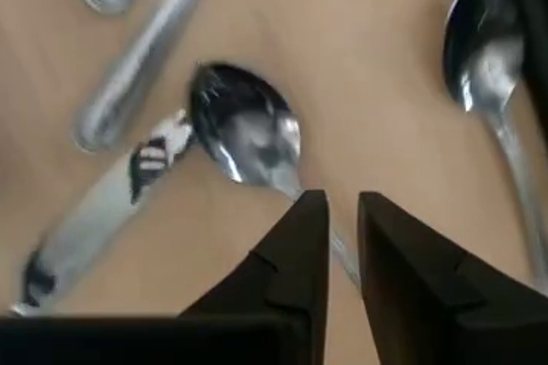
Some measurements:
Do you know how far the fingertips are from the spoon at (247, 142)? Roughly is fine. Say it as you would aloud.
Ten centimetres
